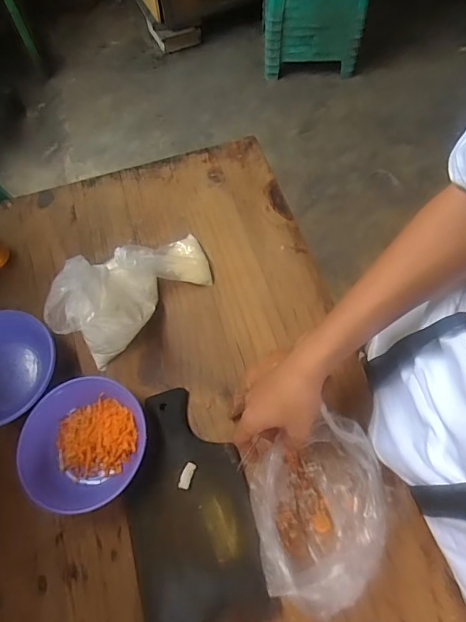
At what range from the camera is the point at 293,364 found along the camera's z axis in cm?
45.2

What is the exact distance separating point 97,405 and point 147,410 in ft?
0.23

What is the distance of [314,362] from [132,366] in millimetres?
301

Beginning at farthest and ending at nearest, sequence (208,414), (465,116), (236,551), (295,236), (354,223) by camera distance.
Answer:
(465,116), (354,223), (295,236), (208,414), (236,551)

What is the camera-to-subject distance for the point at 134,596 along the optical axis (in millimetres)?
555

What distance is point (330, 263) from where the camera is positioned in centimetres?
178.3

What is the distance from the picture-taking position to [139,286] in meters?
0.65

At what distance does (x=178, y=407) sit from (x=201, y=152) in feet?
1.54

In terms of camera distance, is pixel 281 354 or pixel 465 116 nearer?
pixel 281 354

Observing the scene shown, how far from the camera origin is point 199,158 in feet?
2.67

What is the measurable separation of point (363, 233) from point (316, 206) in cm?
23.7

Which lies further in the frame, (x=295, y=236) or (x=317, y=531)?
(x=295, y=236)

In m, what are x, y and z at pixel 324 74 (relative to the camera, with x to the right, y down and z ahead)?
(0.547, -1.414, 2.507)

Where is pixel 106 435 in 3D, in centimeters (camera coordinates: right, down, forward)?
(-16.0, 15.4, 59.3)

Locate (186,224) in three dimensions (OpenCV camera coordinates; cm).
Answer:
(-7.9, -14.9, 75.0)

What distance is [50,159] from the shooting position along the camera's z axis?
99.10 inches

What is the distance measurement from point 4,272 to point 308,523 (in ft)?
1.95

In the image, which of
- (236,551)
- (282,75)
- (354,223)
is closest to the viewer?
(236,551)

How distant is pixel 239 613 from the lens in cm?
52.8

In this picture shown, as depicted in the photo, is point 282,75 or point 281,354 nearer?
point 281,354

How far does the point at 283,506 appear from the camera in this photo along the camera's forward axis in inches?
21.86

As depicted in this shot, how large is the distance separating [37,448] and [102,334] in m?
0.15

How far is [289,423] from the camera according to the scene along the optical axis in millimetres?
481
